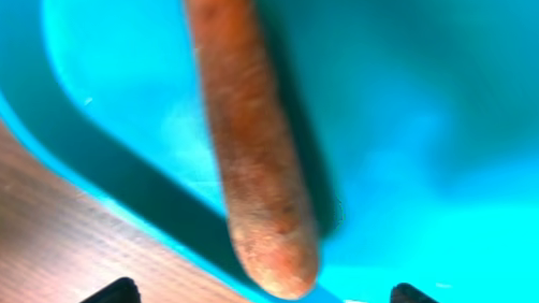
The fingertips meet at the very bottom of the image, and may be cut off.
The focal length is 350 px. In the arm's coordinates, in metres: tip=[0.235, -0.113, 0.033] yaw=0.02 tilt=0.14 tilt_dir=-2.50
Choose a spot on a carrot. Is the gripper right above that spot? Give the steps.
Carrot: at (272, 222)
Going straight down, the gripper lands at: (269, 248)
Offset right in the picture ≈ 0.000 m
Offset up in the picture ≈ 0.009 m
Picture right, in the arm's axes = (cos(yaw), sin(yaw)) = (cos(0.02), sin(0.02)) = (1.000, 0.020)
Picture up, in the arm's axes = (-sin(yaw), cos(yaw)) = (-0.020, 1.000)
Move = offset right × picture right + offset up × picture up = 0.000 × (1.000, 0.020) + 0.009 × (-0.020, 1.000) = (0.000, 0.009) m
Goal = tip + move = (0.235, -0.113) + (0.000, 0.009) = (0.235, -0.104) m
Distance to move = √(0.000² + 0.009²) = 0.009 m
Lined up (within 0.02 m)? 0.009 < 0.02, so yes
